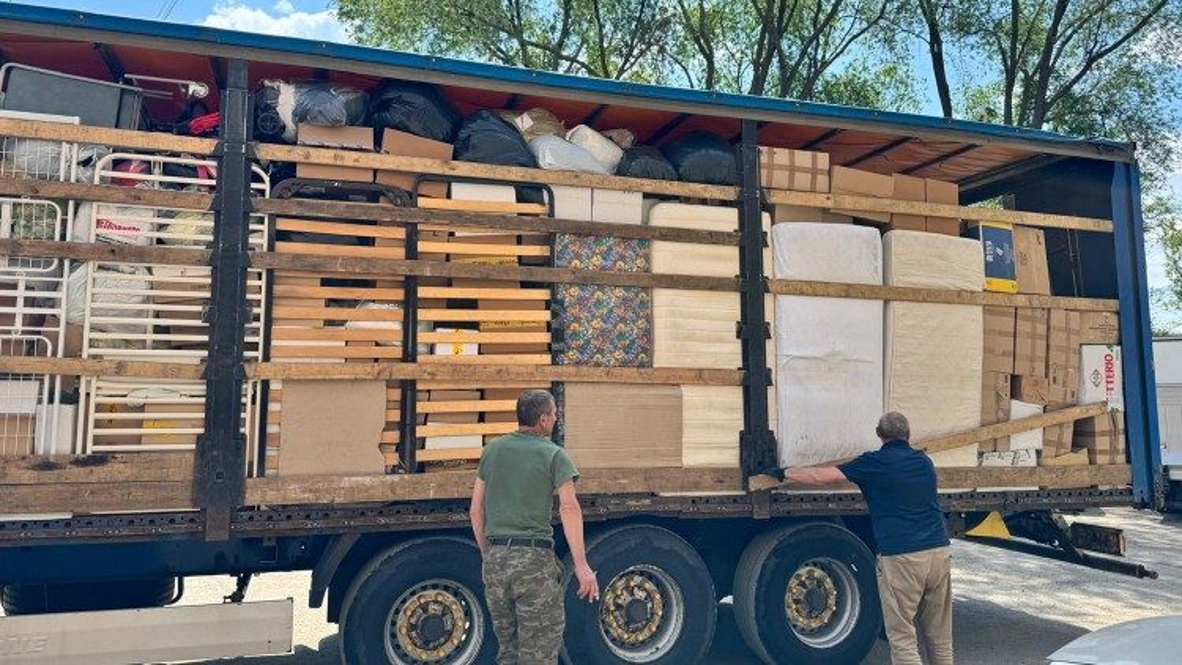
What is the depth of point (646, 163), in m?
5.938
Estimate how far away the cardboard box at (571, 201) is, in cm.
566.4
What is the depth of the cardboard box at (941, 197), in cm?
668.4
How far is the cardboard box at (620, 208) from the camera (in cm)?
576.6
